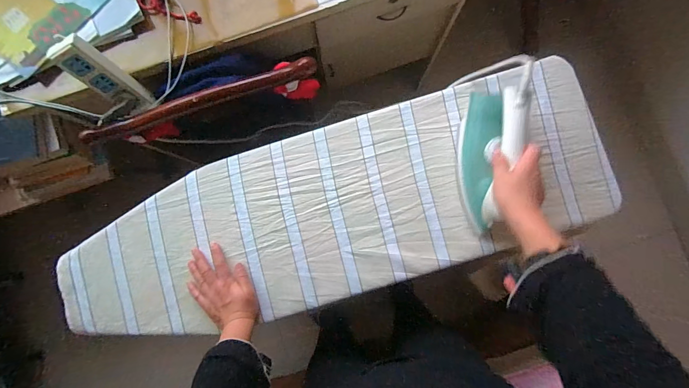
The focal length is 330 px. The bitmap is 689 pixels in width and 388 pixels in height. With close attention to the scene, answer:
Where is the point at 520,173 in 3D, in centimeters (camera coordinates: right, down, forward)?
(23.6, -2.8, 44.2)

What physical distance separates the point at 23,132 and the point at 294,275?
73.6 centimetres

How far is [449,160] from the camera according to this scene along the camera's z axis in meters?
0.587

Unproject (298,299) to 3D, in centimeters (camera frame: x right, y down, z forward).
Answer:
(-8.4, 19.1, 59.4)

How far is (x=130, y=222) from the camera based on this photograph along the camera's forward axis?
2.052ft

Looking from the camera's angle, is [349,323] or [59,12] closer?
[59,12]

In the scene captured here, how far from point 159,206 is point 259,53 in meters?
0.348

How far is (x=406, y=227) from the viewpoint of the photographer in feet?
1.932

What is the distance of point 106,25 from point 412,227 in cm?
65.9

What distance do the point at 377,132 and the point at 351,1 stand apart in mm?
252

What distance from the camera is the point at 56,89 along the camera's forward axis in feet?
2.084

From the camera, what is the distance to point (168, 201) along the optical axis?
62.1 cm

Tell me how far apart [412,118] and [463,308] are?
1.711 ft

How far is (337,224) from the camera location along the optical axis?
59.5cm

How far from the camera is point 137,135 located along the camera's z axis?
2.221 feet

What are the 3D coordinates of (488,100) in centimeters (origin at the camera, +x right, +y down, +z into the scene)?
(23.4, -15.2, 53.2)

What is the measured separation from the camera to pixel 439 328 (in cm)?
85.6

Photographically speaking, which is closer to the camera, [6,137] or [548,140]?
[548,140]

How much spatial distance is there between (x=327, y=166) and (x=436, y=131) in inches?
8.17

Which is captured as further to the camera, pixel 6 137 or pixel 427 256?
pixel 6 137

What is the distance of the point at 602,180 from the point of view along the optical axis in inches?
22.84
